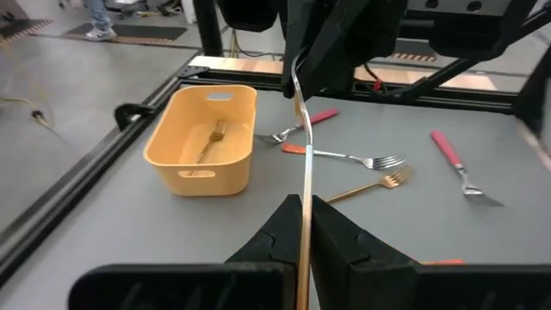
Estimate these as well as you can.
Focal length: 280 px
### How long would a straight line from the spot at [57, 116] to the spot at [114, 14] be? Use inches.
~101.3 in

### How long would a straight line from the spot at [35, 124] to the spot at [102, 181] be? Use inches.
~86.9 in

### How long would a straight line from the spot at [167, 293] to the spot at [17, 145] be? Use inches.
~99.0 in

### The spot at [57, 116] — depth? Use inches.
~82.8 in

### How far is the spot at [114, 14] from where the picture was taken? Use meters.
~3.910 m

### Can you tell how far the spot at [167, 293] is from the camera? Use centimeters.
~3.5 cm

